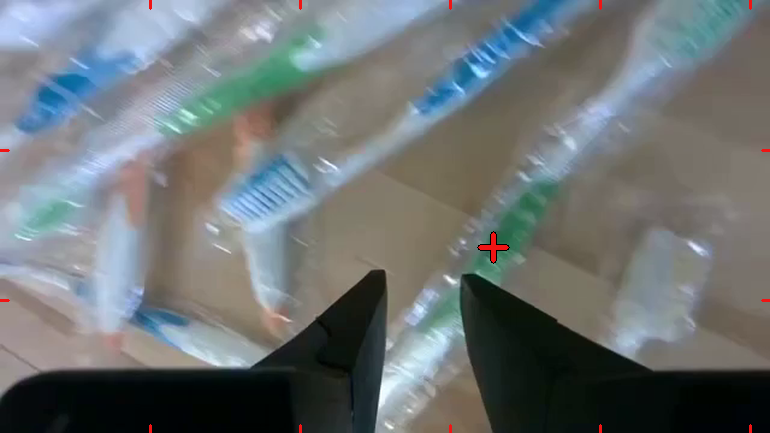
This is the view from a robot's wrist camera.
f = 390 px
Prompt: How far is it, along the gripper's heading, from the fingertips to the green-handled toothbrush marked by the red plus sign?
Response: About 0.4 inches, forward only.

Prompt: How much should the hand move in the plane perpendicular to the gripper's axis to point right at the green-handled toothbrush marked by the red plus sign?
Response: Shift 0.8 inches to the right and 0.3 inches up.

